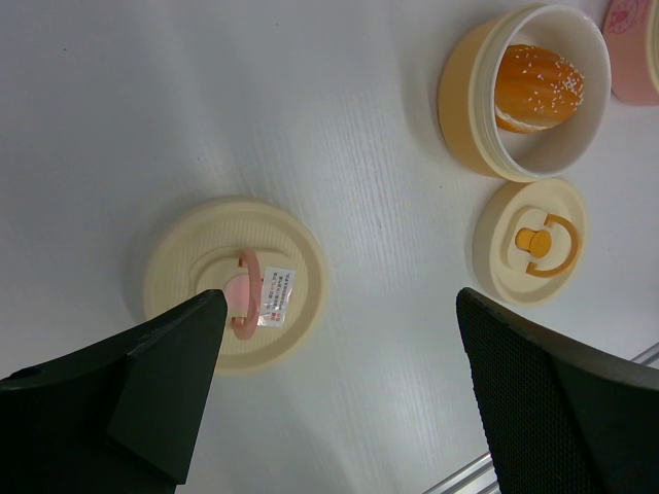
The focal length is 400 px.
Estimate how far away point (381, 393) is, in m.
0.330
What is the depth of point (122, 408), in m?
0.081
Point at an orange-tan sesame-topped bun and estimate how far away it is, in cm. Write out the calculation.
Pixel: (539, 93)
Edges: (532, 131), (546, 49)
Size in the image = √((546 - 532)² + (131 - 49)²) = 83 px
Real size ≈ 5.2 cm
Distance from the camera = focal length · real size / size in the image = 400 · 5.2 / 83 = 25.1 cm
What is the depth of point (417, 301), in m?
0.324
